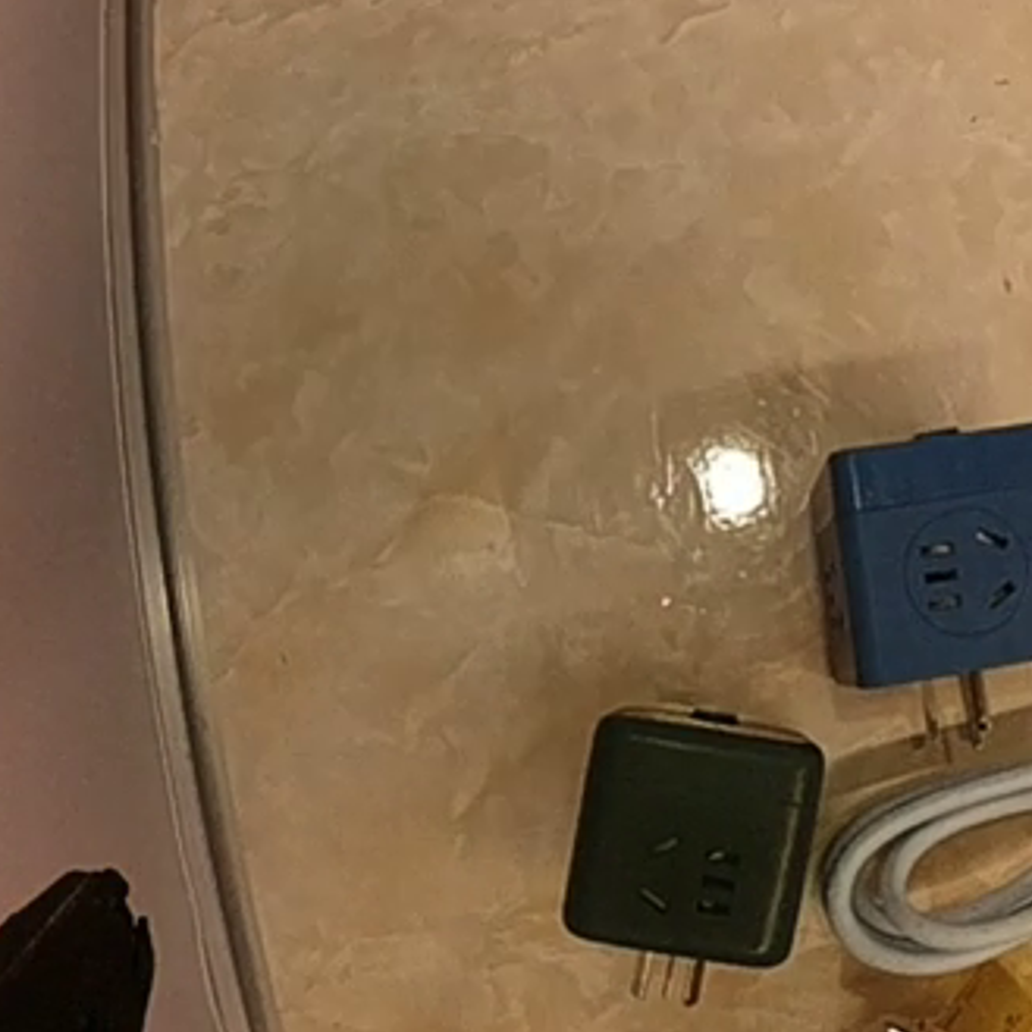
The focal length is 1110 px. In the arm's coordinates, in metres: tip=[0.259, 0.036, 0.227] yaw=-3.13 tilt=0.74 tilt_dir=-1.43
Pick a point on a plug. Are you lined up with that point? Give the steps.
Plug: pixel (688, 870)
Spot straight below the gripper: (676, 789)
Offset right in the picture ≈ 0.002 m
Offset up in the picture ≈ -0.020 m
Picture right, in the arm's axes = (cos(yaw), sin(yaw)) = (cos(-3.13), sin(-3.13)) = (-1.000, -0.012)
Picture up, in the arm's axes = (-sin(yaw), cos(yaw)) = (0.012, -1.000)
Move = offset right * picture right + offset up * picture up = 0.002 * (-1.000, -0.012) + (-0.020) * (0.012, -1.000) = (-0.002, 0.020) m
Goal = tip + move = (0.259, 0.036) + (-0.002, 0.020) = (0.257, 0.056) m
Length of the move = sqrt((-0.002)^2 + 0.020^2) = 0.02010 m
Lined up (within 0.02 m)? 0.02010 >= 0.02, so no
